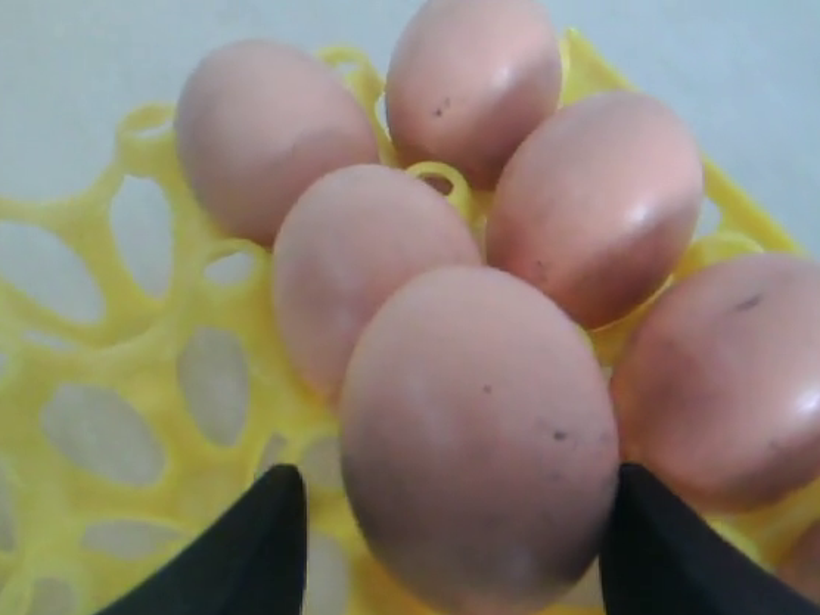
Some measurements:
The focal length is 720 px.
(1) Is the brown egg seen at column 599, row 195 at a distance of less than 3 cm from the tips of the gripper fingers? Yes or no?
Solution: No.
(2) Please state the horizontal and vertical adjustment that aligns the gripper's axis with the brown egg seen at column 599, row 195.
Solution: 2.7 cm right; 4.7 cm up.
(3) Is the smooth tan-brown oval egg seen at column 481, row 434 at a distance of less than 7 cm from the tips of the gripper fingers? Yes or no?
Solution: Yes.
